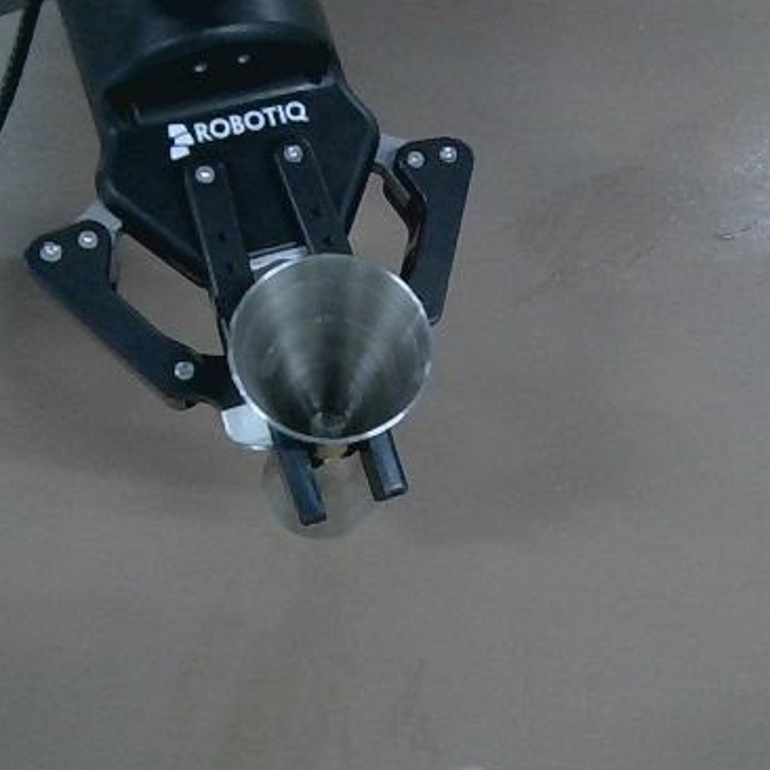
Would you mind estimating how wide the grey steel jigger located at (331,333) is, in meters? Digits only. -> 0.044
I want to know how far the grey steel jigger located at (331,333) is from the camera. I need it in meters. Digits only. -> 0.231
